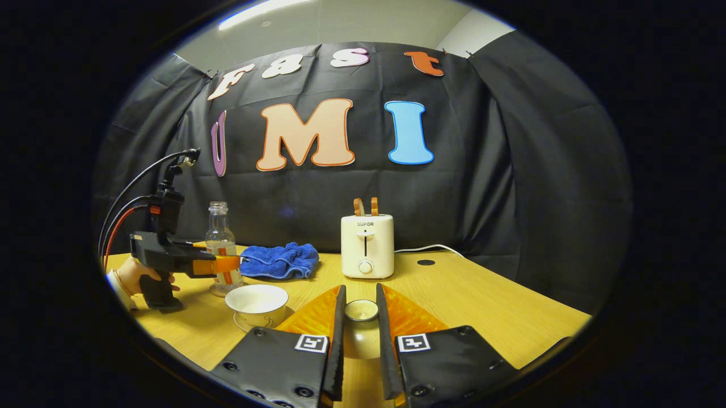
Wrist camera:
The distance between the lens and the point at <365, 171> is 25.1 inches.
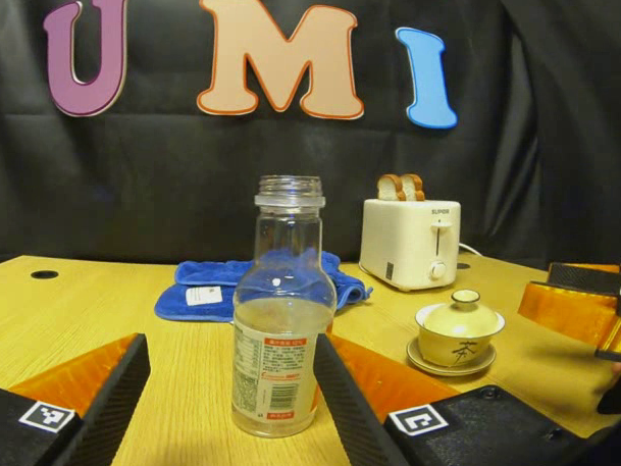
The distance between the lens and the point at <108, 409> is 3.1 inches.
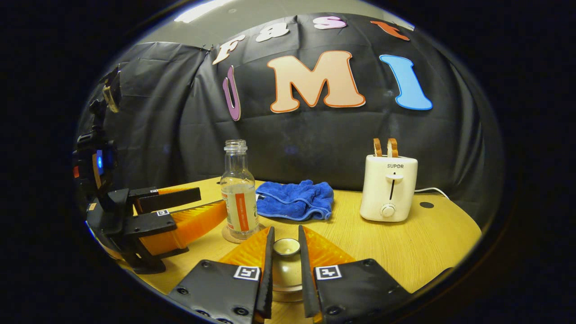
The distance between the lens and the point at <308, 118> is 21.1 inches.
